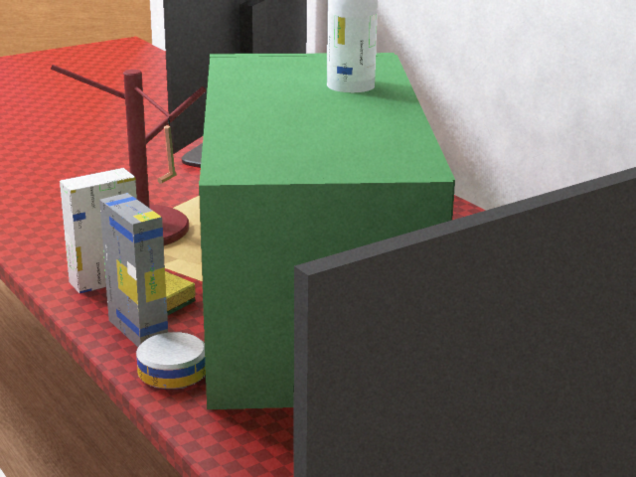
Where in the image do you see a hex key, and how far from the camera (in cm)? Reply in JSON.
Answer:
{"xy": [169, 156], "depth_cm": 152.5}

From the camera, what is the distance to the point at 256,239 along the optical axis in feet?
3.968

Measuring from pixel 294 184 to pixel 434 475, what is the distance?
0.337 m

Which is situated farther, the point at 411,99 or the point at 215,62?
the point at 215,62

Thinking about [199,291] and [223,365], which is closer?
[223,365]

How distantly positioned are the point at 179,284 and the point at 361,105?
350 millimetres

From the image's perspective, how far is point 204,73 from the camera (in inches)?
73.08

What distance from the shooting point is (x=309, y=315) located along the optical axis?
0.894m

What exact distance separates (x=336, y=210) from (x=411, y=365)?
0.265 metres

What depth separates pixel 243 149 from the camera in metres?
1.278

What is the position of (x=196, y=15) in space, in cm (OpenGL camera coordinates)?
(-19.6, 35.9, -179.7)

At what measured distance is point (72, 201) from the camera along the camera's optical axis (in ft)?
4.902

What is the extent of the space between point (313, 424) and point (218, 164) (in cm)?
39.3

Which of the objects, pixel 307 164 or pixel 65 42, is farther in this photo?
pixel 65 42

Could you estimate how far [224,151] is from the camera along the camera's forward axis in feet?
4.173

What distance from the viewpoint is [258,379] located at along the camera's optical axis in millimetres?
1284

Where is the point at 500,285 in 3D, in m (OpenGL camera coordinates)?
(0.166, -0.043, -1.016)

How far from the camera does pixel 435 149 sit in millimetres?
1285
